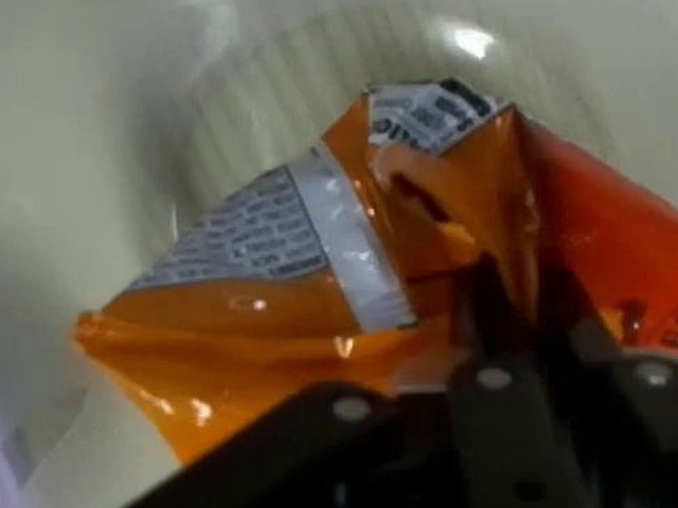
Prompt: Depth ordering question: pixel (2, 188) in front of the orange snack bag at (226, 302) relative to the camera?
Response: Nope.

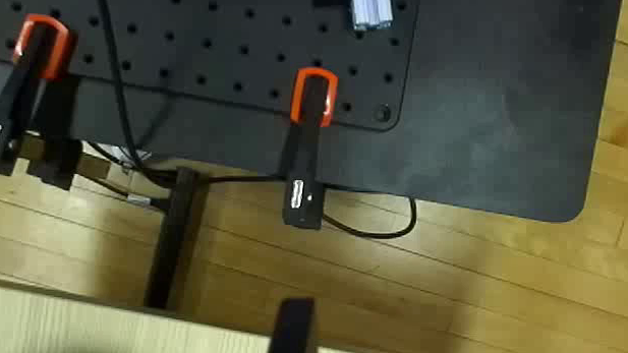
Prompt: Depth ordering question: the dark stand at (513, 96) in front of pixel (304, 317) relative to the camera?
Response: Nope.

